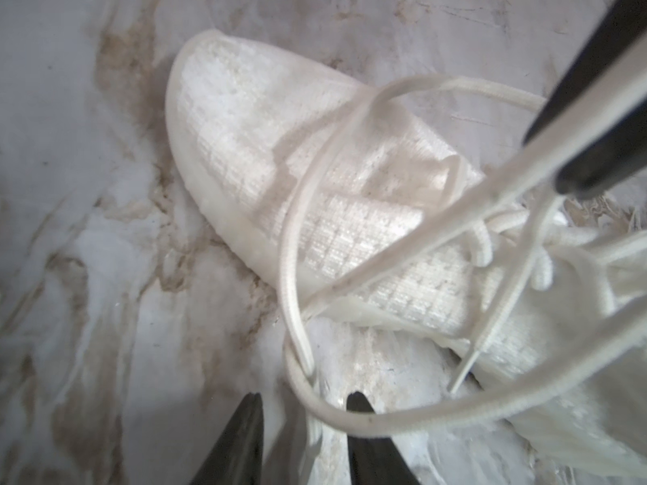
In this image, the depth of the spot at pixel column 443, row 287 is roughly 8.1 centimetres.
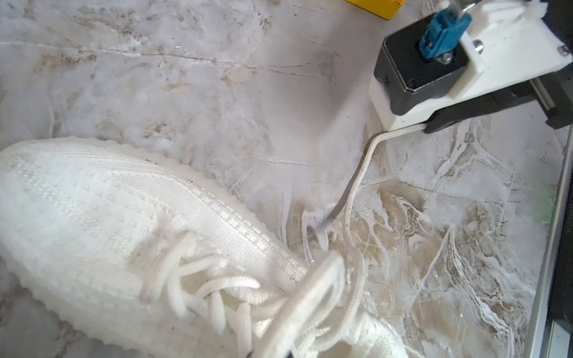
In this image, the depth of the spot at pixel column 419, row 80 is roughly 14.7 centimetres.
